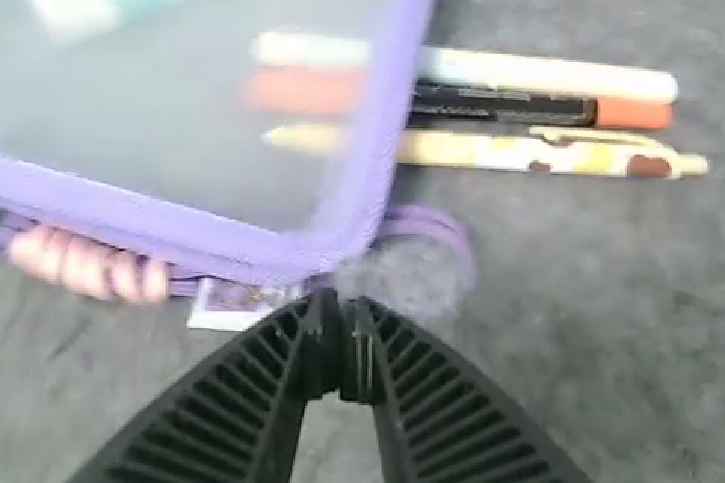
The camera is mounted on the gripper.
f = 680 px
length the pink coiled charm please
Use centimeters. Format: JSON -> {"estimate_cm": 5}
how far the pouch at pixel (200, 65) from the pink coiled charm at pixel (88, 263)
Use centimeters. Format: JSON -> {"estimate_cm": 8}
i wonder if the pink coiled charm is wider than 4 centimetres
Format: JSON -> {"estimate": false}
